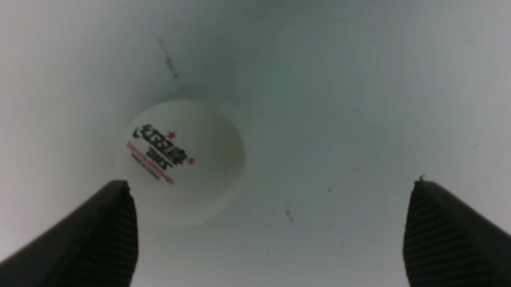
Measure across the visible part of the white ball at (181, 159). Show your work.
Actual size ≈ 4.2 cm
Edge pixels: (158, 105), (208, 220)
Apparent size = √((208 − 158)² + (220 − 105)²) = 125 px
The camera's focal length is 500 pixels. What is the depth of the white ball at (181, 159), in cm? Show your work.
Depth = focal length × actual size / apparent size = 500 × 4.2 / 125 = 16.8 cm
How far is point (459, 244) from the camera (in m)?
0.092
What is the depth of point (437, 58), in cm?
21.4
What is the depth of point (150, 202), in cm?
16.3
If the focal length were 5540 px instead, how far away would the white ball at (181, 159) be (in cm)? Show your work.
Depth = focal length × actual size / apparent size = 5540 × 4.2 / 125 = 186.1 cm
